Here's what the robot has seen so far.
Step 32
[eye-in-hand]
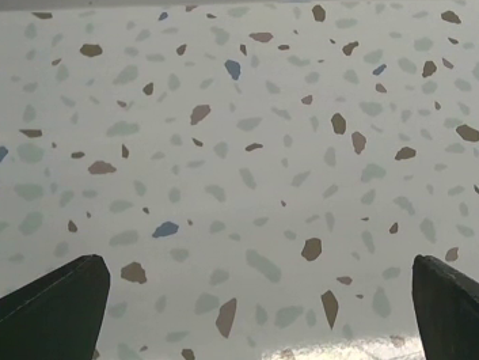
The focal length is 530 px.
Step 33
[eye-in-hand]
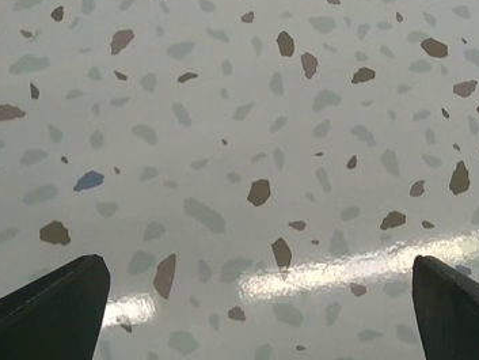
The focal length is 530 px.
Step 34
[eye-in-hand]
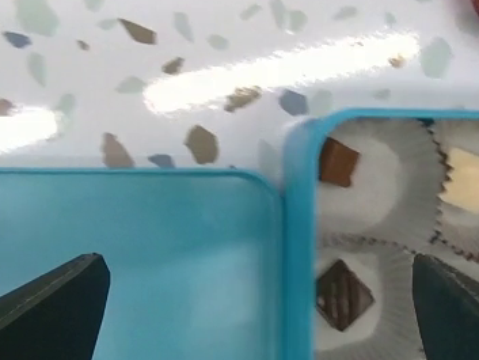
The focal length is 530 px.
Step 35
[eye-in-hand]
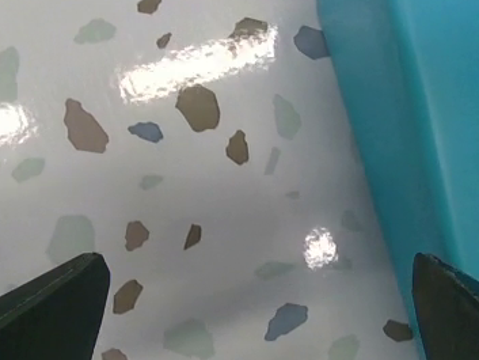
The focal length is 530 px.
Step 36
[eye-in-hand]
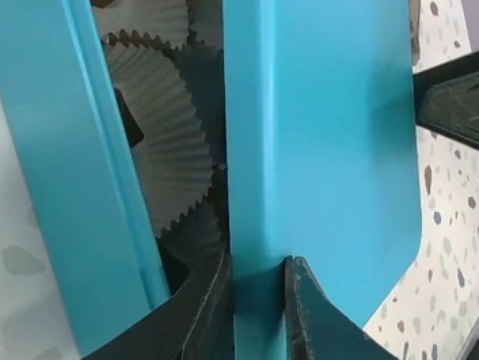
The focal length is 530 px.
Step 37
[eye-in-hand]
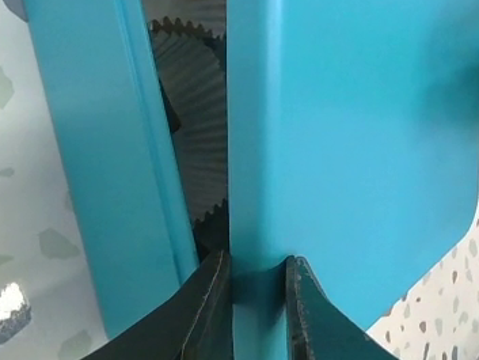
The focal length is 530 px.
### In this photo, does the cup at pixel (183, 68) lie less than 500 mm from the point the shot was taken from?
Yep

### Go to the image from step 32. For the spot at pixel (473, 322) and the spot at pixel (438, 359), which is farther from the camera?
spot at pixel (438, 359)

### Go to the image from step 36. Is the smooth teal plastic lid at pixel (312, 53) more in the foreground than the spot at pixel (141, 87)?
Yep

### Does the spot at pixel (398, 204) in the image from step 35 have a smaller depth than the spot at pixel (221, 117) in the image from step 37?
Yep

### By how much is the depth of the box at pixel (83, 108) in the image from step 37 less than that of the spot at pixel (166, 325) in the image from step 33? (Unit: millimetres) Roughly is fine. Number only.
151

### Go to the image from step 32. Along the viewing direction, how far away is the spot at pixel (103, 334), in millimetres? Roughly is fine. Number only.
367

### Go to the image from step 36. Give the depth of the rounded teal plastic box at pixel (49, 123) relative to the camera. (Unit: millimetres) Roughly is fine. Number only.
171

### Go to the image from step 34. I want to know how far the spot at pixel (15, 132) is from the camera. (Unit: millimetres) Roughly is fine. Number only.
251

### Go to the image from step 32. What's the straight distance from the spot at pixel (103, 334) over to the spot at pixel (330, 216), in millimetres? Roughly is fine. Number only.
183

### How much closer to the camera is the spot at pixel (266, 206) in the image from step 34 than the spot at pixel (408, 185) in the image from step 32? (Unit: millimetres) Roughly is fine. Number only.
155

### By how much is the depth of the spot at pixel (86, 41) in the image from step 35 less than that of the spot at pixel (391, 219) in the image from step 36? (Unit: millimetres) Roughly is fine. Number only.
39

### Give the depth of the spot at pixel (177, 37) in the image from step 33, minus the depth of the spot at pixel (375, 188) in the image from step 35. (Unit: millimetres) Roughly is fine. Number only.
185

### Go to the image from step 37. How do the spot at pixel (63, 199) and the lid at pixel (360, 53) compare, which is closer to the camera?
lid at pixel (360, 53)

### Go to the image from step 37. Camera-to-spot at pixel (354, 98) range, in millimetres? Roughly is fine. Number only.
164

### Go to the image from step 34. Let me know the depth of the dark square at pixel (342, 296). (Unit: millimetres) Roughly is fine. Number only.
253

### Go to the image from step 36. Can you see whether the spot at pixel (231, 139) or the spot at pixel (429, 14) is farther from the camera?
spot at pixel (429, 14)

